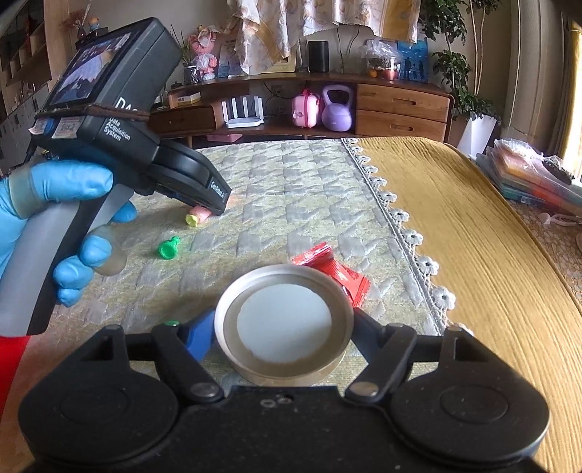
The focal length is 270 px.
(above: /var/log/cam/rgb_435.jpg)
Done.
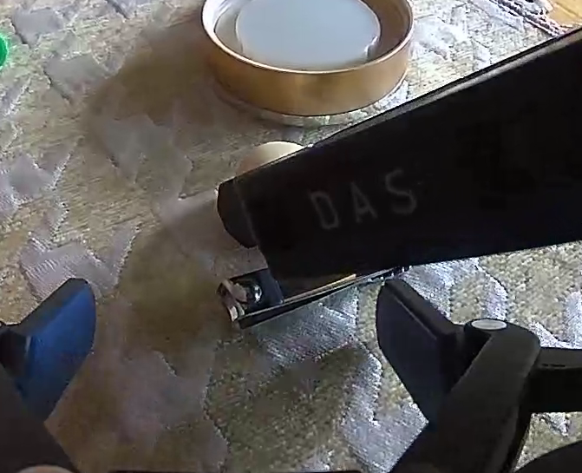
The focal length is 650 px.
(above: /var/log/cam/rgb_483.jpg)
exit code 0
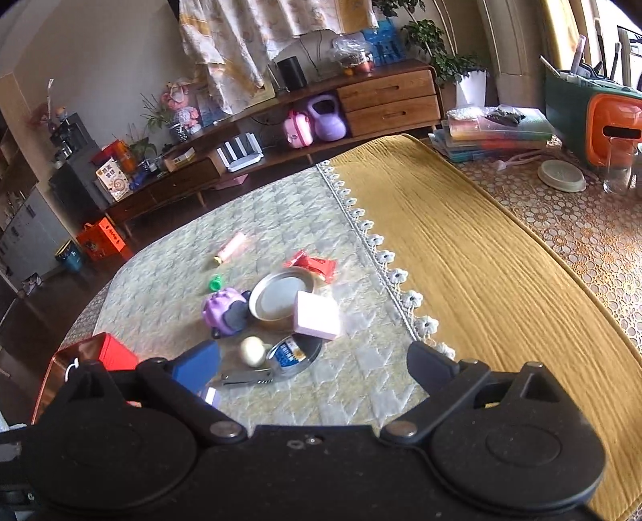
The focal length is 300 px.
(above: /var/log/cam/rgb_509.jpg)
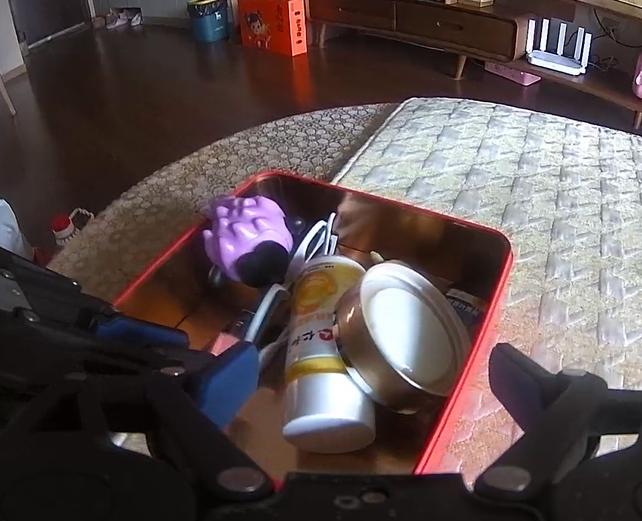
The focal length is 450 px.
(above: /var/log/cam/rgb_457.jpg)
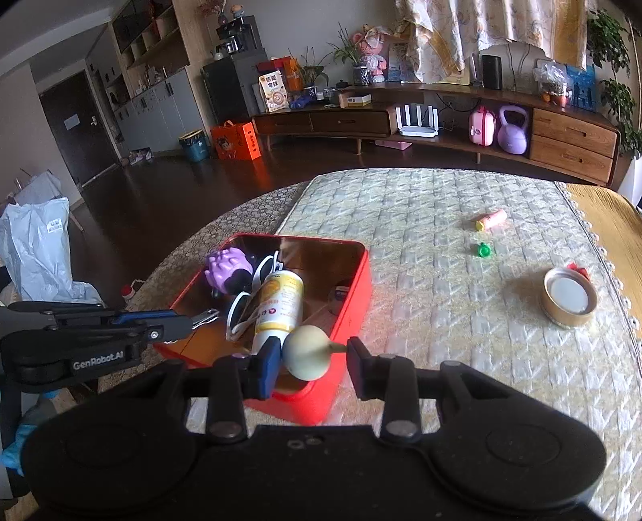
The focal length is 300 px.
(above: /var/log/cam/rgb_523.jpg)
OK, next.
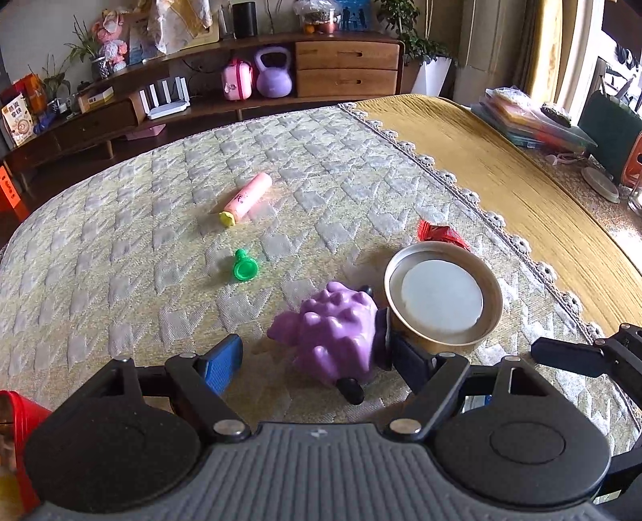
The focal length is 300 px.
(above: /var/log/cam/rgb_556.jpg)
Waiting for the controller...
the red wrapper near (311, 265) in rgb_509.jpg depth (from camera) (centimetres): 33
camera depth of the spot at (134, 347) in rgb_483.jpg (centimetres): 17
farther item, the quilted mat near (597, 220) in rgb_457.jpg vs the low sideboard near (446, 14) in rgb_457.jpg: low sideboard
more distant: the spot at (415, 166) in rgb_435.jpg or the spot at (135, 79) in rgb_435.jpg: spot at (415, 166) in rgb_435.jpg
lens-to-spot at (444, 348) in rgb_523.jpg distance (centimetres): 26
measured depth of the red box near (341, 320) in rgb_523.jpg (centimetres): 25
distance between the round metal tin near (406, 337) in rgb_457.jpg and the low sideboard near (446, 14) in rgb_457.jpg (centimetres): 178
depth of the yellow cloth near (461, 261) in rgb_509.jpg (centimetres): 29
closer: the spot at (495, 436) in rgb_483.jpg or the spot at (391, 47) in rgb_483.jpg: spot at (495, 436) in rgb_483.jpg
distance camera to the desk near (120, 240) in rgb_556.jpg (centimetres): 23
